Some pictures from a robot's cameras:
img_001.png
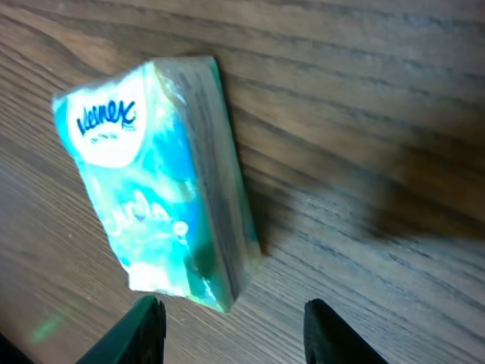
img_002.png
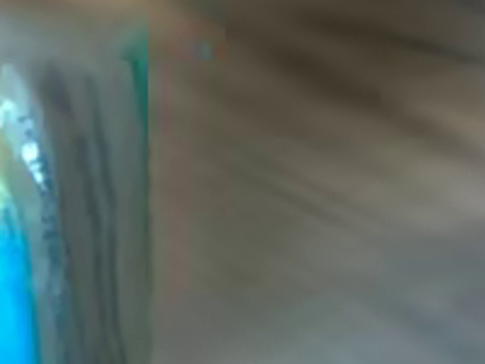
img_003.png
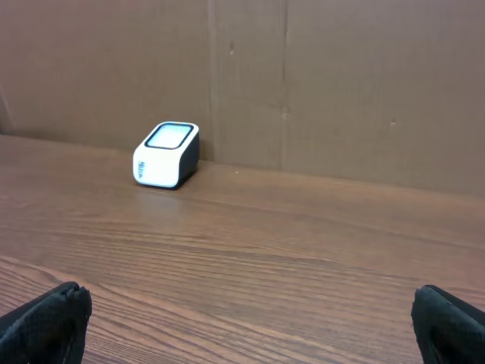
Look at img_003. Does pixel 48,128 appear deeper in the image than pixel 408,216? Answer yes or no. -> yes
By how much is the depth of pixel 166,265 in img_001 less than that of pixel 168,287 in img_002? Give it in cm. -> 8.0
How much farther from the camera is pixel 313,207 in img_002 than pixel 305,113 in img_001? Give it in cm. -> 6.5
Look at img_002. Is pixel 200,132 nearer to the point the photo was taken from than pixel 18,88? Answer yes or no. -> no
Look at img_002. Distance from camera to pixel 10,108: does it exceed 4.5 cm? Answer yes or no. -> yes
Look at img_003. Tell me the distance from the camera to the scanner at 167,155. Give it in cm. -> 56.8
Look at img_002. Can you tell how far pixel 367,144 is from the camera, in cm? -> 15.4
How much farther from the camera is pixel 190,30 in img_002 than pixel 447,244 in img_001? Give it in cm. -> 7.8
